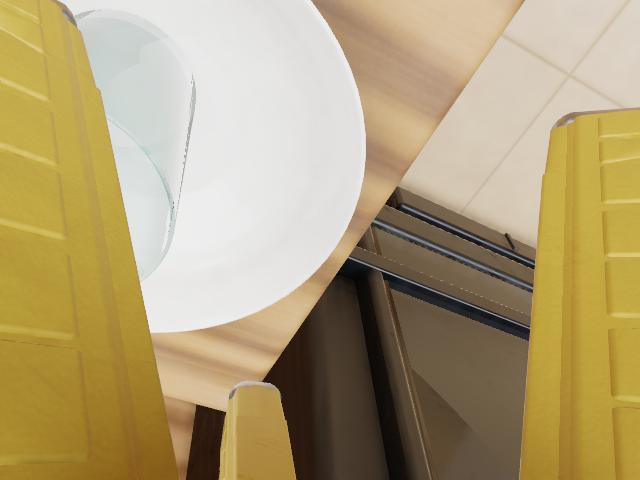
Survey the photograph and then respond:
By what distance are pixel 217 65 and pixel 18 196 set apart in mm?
197

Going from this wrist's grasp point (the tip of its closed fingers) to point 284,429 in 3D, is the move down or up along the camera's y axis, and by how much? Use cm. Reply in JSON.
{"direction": "down", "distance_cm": 5.5}

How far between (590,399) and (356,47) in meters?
0.212

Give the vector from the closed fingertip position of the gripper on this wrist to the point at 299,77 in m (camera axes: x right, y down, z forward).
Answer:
(-0.004, -0.064, 0.105)

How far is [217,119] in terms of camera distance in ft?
0.853

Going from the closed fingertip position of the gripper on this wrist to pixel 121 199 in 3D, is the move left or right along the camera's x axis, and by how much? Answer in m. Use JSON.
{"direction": "left", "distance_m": 0.023}

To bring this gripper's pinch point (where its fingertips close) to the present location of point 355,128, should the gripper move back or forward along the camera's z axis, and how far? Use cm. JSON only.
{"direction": "forward", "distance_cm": 8.7}

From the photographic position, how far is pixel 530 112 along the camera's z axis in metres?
1.147

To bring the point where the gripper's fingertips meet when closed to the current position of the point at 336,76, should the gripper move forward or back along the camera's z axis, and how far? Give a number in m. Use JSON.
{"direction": "forward", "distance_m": 0.080}

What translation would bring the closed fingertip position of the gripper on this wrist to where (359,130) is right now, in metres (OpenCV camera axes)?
(0.021, -0.037, 0.085)

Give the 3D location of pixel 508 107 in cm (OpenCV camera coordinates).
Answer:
(38.5, -27.0, 113.7)

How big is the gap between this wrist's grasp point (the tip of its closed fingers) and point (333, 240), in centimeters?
11.7

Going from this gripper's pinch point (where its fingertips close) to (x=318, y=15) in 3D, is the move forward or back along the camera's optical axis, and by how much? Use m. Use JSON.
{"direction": "forward", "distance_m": 0.058}

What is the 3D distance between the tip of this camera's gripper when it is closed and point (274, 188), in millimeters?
142

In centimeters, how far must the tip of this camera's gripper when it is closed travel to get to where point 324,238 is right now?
12.2

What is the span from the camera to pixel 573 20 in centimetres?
104.2

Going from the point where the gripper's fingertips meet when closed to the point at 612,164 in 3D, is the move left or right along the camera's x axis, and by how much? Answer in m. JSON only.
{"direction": "right", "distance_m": 0.058}

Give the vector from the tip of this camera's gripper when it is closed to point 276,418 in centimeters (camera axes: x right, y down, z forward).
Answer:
(-0.7, 5.4, 1.3)

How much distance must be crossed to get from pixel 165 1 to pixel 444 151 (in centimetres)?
102.1

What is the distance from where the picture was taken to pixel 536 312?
0.271 feet
